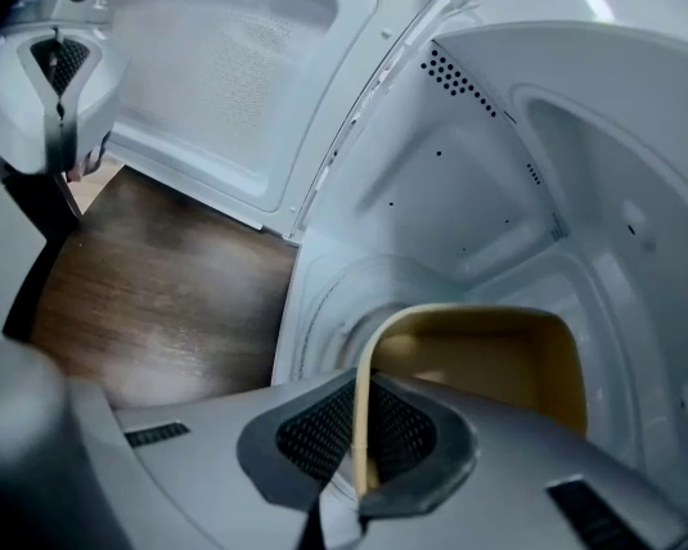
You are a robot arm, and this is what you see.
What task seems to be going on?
Moving a container into or out of a microwave
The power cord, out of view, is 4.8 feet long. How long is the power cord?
4.8 feet
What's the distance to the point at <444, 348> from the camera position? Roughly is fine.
12 cm
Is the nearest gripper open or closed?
It is closed, pinching a thin edge.
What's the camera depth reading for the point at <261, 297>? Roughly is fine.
19 cm
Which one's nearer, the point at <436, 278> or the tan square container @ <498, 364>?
the tan square container @ <498, 364>
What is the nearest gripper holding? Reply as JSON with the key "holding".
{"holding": "tan square container"}
